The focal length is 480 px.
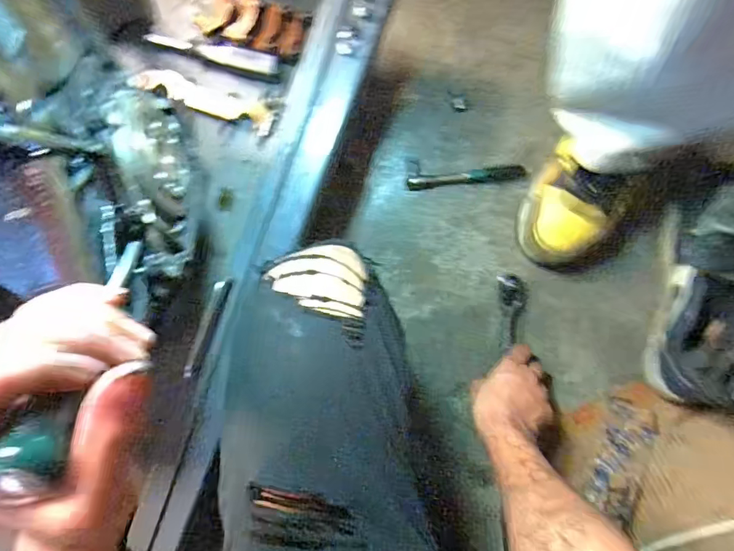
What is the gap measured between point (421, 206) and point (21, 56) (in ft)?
1.519

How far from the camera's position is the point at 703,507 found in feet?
1.951

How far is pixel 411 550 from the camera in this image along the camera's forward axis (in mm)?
347

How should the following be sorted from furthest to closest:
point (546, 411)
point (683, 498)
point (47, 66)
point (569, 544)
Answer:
point (683, 498) > point (546, 411) > point (569, 544) > point (47, 66)

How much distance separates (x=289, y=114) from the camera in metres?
0.466

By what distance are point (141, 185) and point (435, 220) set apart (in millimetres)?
410

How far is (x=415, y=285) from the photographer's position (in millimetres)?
637

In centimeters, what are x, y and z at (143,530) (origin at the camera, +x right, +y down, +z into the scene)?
(-25.0, 28.5, 52.8)

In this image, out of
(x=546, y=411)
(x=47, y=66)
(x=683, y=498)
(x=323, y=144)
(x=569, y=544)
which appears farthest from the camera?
(x=683, y=498)

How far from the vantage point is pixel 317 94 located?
46.0 centimetres

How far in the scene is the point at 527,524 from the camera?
1.210 ft

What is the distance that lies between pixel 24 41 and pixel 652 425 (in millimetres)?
708

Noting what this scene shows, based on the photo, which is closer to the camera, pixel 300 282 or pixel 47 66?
pixel 47 66

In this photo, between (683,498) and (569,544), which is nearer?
(569,544)

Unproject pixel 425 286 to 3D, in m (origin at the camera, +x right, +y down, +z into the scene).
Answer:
(0.075, 0.014, 0.637)

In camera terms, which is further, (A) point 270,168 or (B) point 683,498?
(B) point 683,498

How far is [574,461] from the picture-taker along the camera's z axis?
24.01 inches

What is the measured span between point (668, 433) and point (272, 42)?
660 millimetres

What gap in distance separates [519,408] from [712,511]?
0.884 feet

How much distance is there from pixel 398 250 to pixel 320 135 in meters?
0.217

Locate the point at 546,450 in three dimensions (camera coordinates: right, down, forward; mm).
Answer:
(224, 220, 626)

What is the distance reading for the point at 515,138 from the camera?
614mm

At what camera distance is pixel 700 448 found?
596 millimetres
